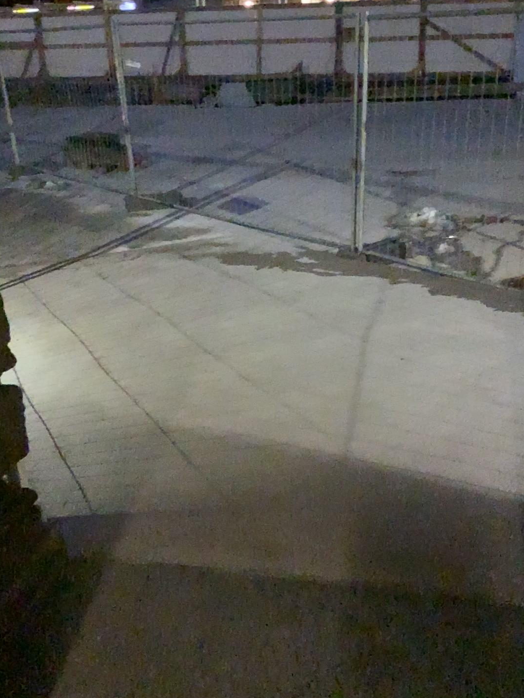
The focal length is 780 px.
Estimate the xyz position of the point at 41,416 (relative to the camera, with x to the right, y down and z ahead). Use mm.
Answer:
(-1012, 310, 3603)

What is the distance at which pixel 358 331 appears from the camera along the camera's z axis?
4.64m

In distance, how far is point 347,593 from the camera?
7.24 feet

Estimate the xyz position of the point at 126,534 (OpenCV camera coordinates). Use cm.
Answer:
(-45, 61, 257)

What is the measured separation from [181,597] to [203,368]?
2.00m

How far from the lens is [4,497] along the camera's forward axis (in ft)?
7.19

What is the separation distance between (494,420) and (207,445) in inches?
48.3

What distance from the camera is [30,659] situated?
1.98m

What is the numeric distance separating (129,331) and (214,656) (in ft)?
9.90

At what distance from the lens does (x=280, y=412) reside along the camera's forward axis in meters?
3.51

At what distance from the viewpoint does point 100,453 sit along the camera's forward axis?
10.5ft

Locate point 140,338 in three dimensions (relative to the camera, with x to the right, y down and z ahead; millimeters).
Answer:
(-716, -58, 4651)

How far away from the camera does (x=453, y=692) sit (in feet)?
5.97

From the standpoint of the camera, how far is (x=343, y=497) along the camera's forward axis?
2750 millimetres

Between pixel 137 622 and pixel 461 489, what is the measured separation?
49.5 inches

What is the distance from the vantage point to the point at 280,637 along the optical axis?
2.04 meters

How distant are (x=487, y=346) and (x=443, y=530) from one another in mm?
1959
